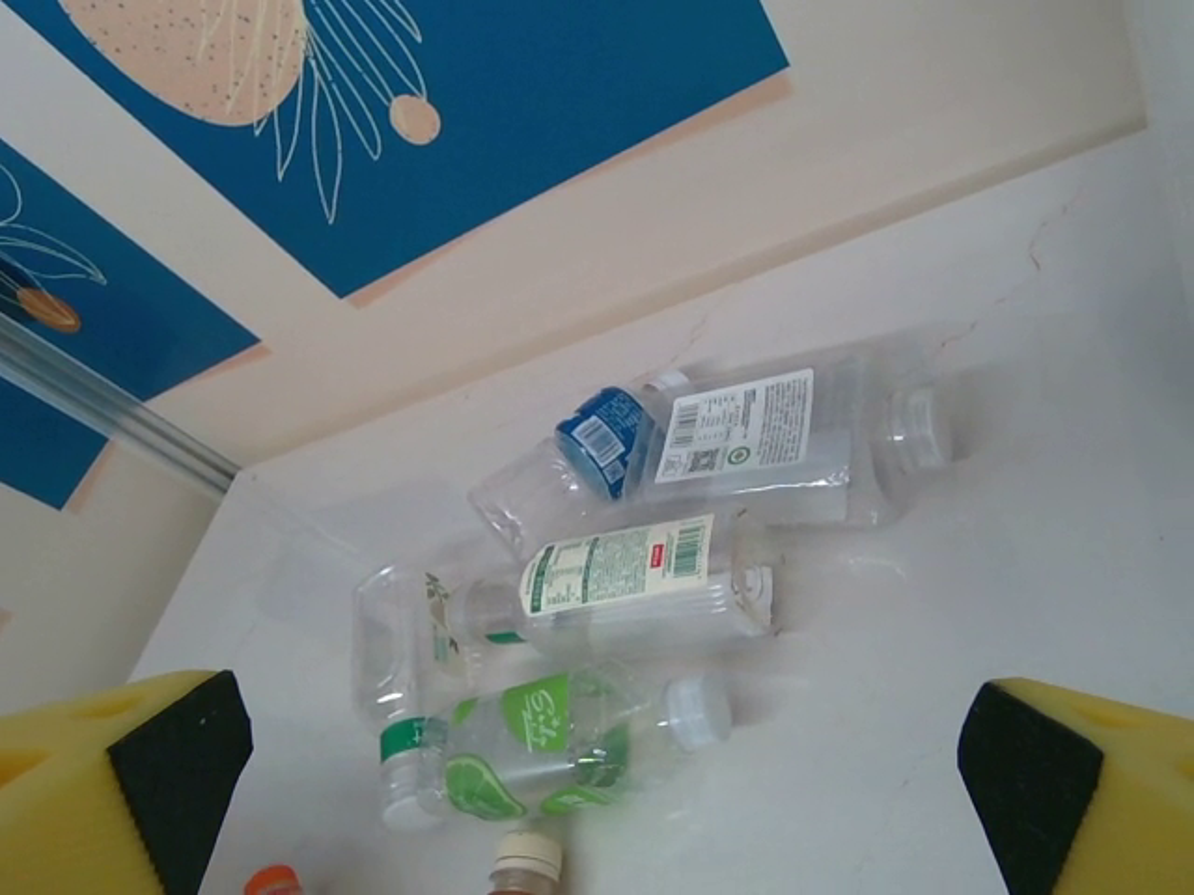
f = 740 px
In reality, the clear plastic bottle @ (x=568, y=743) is 2.3 inches wide.
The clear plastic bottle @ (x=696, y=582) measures 2.5 inches across.
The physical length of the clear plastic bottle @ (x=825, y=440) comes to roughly 6.5 inches.
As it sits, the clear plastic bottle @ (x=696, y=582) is 2.6 inches tall.
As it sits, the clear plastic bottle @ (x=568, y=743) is 2.2 inches tall.
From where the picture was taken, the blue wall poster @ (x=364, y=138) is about 20.0 inches away.
